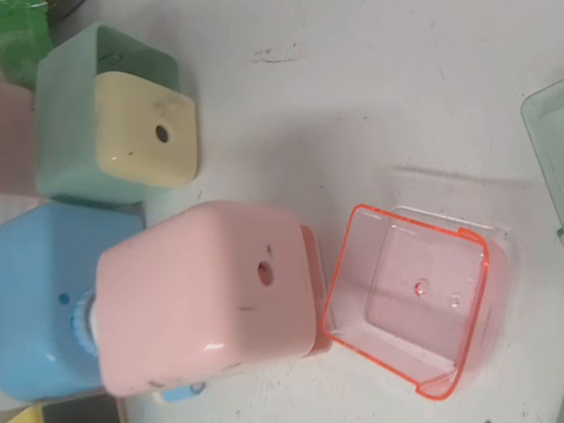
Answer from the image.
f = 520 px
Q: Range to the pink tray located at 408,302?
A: About 21.4 cm
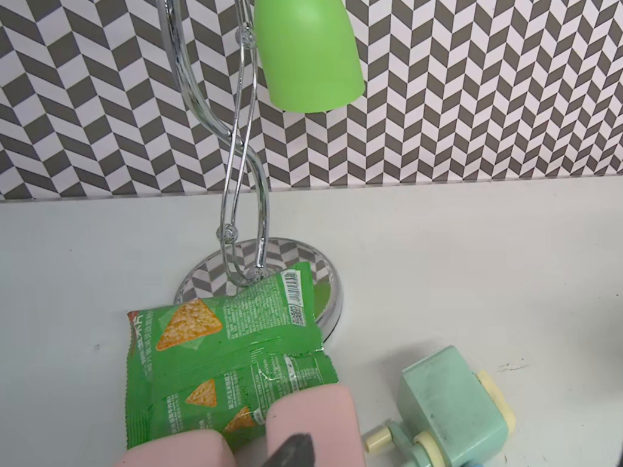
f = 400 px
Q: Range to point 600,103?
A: About 49.3 cm
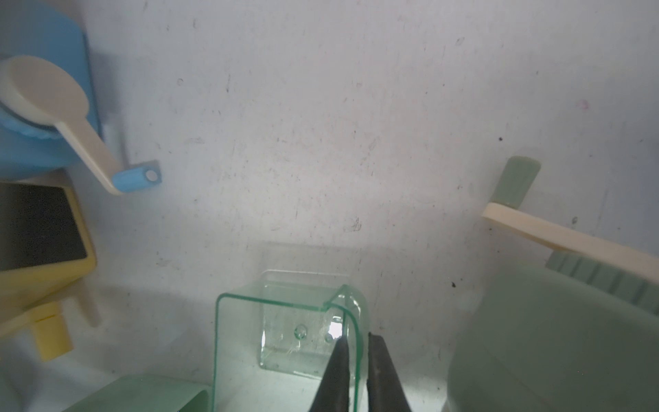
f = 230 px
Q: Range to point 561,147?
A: About 10.3 cm
